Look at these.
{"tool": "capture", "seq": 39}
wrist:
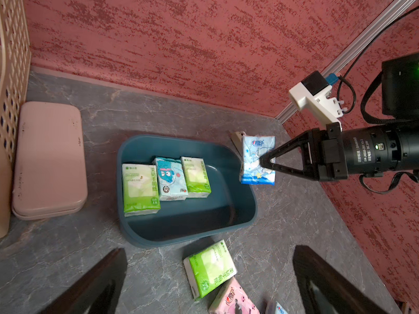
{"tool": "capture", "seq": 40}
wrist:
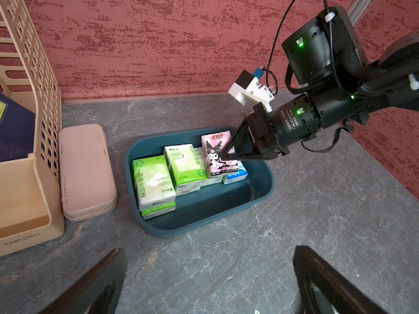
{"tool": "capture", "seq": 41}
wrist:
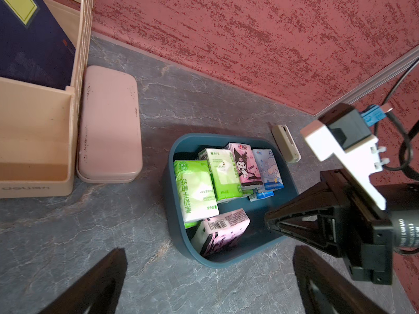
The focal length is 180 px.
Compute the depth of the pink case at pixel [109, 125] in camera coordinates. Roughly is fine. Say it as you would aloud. two hundred thirty-two millimetres
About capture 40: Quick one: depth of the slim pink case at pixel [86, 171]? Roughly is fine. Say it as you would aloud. two hundred eighty-one millimetres
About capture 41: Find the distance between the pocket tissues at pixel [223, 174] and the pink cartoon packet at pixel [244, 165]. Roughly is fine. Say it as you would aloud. fifty millimetres
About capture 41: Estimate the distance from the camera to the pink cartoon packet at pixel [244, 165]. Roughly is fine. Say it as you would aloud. two hundred ninety millimetres
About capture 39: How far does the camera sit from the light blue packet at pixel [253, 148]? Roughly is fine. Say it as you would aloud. two hundred eighty millimetres
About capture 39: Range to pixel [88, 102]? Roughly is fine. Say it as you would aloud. three hundred forty-four millimetres
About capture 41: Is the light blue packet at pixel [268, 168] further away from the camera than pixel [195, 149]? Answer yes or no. yes
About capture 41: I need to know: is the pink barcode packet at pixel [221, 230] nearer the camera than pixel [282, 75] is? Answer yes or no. yes
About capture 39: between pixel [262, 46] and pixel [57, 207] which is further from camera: pixel [262, 46]
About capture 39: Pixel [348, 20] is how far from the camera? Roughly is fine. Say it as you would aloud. five hundred forty-one millimetres
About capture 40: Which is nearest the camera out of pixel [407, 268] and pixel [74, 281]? pixel [74, 281]
